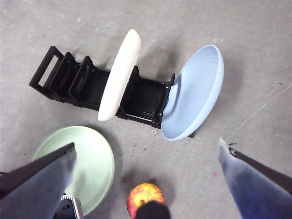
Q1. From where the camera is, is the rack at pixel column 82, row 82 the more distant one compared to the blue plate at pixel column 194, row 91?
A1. yes

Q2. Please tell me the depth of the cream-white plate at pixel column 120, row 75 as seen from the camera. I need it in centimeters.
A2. 34.1

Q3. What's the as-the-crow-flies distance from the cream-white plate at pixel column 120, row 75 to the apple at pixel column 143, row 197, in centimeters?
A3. 21.9

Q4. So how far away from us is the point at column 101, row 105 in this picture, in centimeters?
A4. 36.3

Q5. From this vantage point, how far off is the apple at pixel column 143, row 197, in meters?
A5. 0.371

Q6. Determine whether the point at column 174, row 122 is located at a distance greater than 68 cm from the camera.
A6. no

